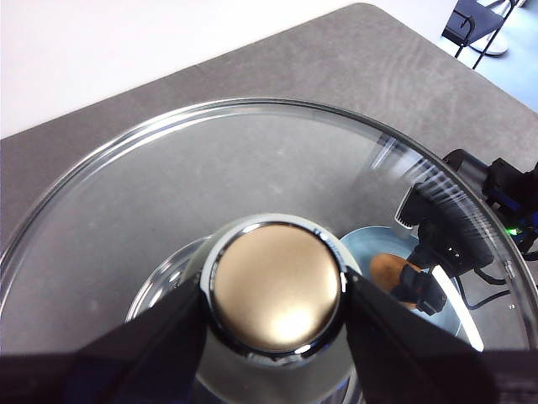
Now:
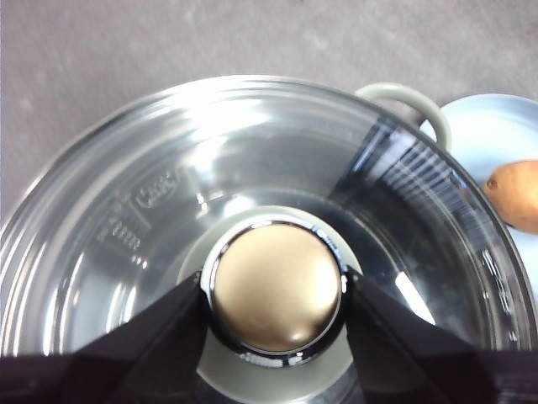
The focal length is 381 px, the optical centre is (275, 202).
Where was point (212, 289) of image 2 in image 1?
moved
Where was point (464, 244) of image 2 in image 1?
hidden
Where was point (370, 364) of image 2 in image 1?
on the gripper
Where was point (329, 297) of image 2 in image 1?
moved
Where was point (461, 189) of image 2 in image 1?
hidden
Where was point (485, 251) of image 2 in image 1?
hidden
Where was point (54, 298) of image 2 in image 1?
hidden
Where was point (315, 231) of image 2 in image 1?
moved
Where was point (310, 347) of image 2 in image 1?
moved
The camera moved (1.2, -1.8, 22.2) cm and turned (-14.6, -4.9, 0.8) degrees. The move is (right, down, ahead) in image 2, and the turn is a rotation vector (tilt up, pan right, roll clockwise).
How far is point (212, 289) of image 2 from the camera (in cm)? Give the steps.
Match in image 1: it moved, so can't triangulate
Depth by eye ≈ 10.8 cm
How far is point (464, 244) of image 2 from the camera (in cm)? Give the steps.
Match in image 1: hidden, so can't triangulate
Depth by eye ≈ 17.9 cm
